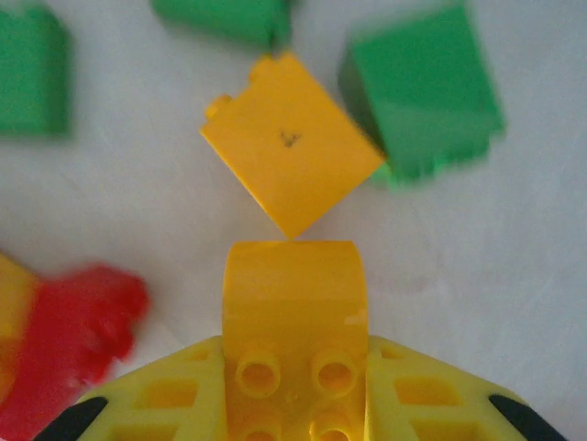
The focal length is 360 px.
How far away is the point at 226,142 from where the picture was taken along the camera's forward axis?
95 mm

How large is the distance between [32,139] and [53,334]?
0.071 m

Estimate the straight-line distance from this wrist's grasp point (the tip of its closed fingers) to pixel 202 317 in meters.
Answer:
0.049

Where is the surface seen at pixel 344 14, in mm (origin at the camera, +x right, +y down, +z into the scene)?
(19, -70, 121)

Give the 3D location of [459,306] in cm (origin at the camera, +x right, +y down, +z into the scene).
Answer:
(6.1, 3.0, 12.8)

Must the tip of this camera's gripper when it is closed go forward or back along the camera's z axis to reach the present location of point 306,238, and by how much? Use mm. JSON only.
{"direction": "forward", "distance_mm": 34}

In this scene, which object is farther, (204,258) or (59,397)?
(204,258)

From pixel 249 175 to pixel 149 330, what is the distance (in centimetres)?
7.4

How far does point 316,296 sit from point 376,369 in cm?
1.9

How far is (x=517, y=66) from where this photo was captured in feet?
0.399

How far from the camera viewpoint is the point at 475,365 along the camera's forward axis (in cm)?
12.9

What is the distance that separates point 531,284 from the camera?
127 millimetres

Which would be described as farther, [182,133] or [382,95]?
[182,133]

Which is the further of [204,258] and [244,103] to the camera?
[204,258]

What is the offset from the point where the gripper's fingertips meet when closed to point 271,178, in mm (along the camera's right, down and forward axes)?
(-6, -46, 2)

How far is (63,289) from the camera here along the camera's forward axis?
10.0 centimetres

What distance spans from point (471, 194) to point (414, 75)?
0.175 ft

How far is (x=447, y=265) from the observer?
0.415 ft

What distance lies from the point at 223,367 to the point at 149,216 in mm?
73

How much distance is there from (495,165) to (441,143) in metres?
0.044

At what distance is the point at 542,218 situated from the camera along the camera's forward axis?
0.125 metres

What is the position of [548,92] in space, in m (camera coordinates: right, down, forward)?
(0.089, -0.044, 0.122)

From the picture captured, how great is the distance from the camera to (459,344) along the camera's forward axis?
0.128 m

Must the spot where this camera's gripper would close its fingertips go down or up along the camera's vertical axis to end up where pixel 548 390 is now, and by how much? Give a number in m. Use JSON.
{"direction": "down", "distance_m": 0.026}

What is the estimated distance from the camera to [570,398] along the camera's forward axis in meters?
0.129
